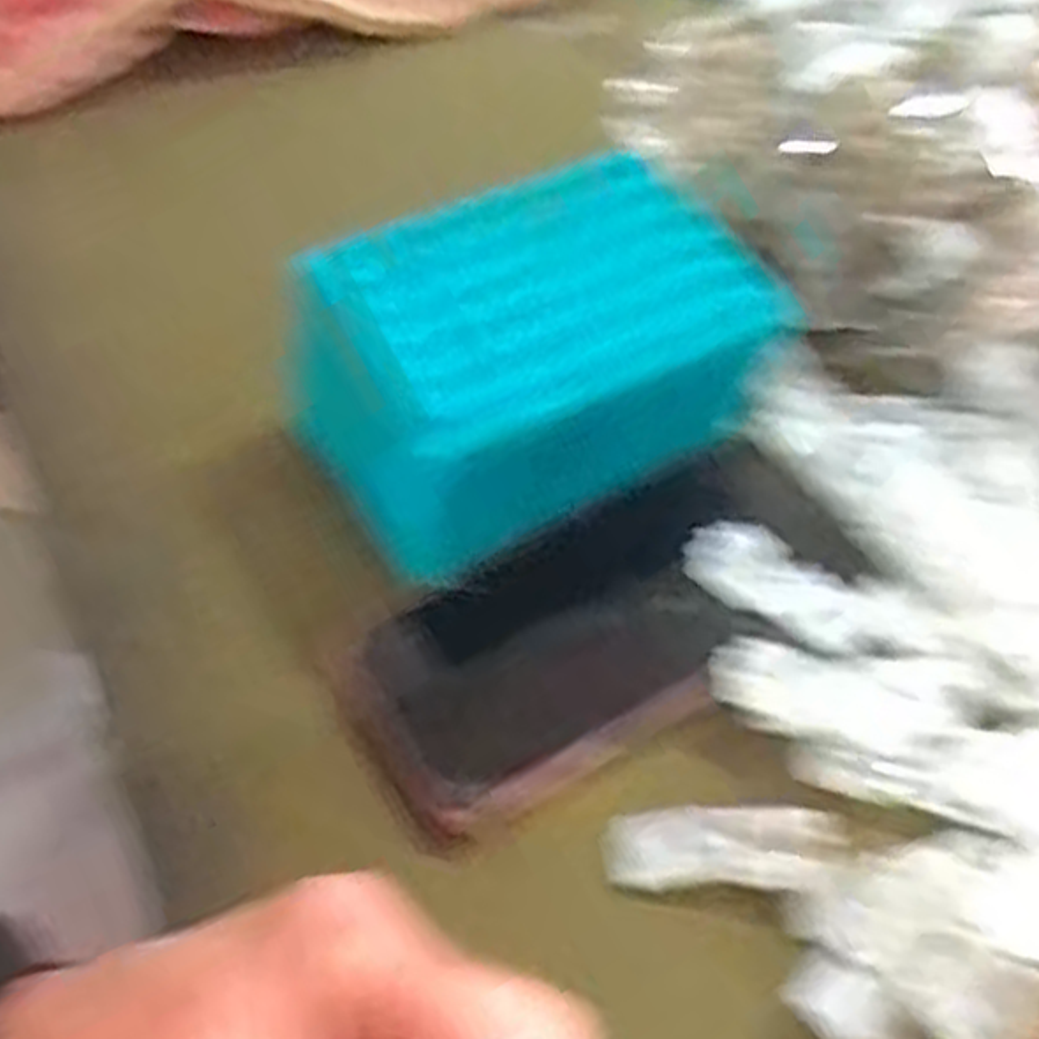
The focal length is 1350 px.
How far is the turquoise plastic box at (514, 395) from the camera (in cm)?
44.6
